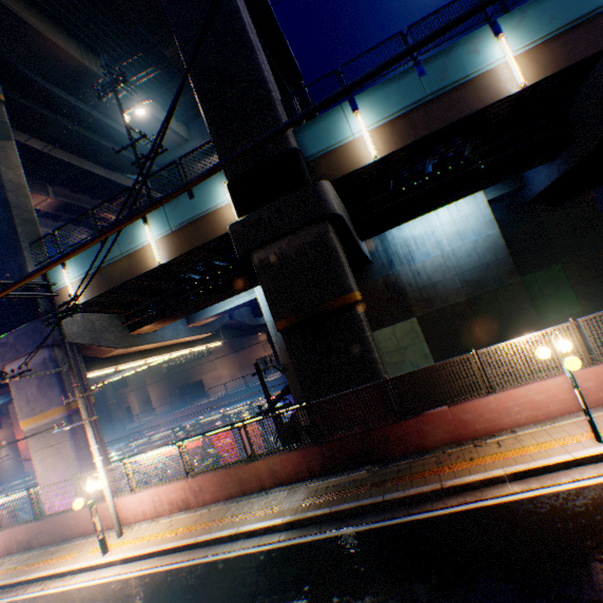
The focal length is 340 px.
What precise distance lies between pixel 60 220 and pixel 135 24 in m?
22.8

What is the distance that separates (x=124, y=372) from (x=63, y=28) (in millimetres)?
38903

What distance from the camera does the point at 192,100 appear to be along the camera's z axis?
92.8 feet

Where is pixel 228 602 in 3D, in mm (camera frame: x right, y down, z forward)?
(-1466, 6064, 6923)

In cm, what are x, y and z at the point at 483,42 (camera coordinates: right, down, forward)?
(612, -869, 1106)

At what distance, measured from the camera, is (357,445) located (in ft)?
33.3

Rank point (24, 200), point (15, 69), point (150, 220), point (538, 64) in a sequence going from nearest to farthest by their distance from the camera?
1. point (538, 64)
2. point (150, 220)
3. point (24, 200)
4. point (15, 69)

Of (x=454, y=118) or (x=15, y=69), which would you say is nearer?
(x=454, y=118)

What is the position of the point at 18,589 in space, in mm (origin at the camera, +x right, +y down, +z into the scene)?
(-9124, 9303, 11240)

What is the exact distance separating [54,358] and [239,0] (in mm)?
17240

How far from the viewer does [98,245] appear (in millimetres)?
15847

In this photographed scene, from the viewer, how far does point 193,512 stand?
11.5 m

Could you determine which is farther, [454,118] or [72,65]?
[72,65]

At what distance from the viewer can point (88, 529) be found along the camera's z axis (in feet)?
43.2

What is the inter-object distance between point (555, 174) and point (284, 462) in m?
17.2

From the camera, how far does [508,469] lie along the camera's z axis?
24.0ft

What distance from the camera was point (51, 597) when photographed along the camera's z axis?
32.7 ft

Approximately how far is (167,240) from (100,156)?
60.2ft

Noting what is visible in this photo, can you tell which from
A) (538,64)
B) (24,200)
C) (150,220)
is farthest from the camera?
(24,200)

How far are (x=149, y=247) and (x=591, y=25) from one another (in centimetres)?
1766

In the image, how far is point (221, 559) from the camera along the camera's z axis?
8.54 metres

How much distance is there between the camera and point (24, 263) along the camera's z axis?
646 inches

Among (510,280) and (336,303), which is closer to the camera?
(336,303)
